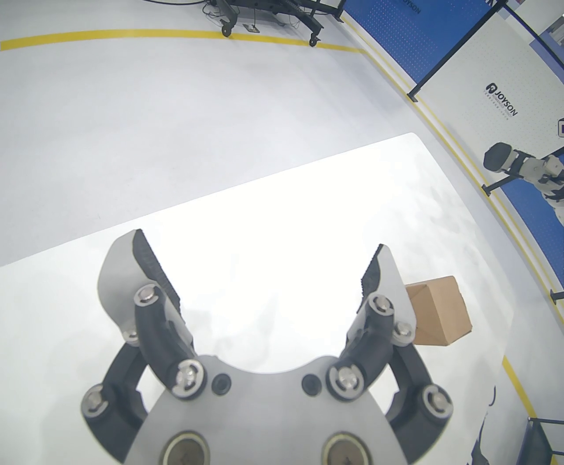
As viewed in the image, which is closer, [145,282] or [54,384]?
[145,282]

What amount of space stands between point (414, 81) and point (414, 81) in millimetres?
21

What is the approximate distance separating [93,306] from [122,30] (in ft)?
5.97

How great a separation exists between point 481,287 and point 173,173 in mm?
1149

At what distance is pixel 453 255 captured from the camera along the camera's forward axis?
19.06 inches

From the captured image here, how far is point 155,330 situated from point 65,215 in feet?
3.17

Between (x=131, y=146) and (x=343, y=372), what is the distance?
1164 mm

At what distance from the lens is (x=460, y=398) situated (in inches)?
13.44

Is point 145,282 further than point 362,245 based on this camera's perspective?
No

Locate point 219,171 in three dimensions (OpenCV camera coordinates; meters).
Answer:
(-0.252, -0.322, 1.052)

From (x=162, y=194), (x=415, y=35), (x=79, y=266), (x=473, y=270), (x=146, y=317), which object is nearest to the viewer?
(x=146, y=317)

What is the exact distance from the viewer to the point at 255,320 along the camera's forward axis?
0.24 meters

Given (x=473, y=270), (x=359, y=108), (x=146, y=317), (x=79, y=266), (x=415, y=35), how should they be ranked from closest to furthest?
1. (x=146, y=317)
2. (x=79, y=266)
3. (x=473, y=270)
4. (x=359, y=108)
5. (x=415, y=35)

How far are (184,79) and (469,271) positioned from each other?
5.221ft

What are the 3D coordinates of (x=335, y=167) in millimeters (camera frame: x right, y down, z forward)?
(130, -136, 413)

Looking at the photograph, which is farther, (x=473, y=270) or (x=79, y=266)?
(x=473, y=270)

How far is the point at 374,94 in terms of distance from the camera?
7.007 ft

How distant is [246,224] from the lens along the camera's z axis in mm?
285

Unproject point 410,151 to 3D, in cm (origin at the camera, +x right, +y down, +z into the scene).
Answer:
(39.7, -24.0, 57.6)

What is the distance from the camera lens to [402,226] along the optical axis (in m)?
0.44

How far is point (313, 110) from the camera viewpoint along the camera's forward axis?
5.178 ft

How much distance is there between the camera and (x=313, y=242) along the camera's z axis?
1.060ft

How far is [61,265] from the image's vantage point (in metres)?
0.18
